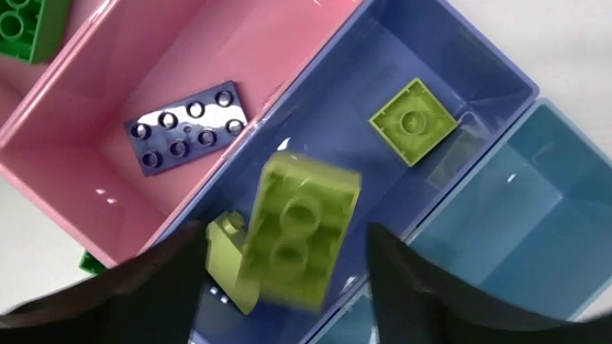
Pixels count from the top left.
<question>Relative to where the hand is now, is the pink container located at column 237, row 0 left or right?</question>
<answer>Left, no doubt.</answer>
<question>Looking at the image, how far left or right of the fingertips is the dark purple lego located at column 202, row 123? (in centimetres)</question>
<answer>Probably 4.7 cm left.</answer>
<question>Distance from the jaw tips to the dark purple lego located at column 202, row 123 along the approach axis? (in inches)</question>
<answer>3.3 in more.</answer>
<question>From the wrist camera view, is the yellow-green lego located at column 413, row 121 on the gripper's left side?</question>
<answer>no</answer>
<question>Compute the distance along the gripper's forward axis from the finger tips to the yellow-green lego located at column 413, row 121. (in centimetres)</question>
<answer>7.9 cm more.</answer>
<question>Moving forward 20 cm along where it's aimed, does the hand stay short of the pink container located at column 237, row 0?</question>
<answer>no</answer>
